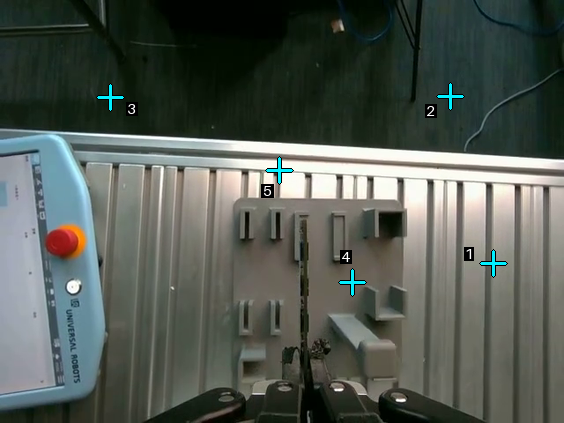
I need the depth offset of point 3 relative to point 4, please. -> Approximately 81.4 cm
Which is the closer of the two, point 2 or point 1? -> Point 1
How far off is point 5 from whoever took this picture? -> Approximately 43.6 cm
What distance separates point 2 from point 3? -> Approximately 125.4 cm
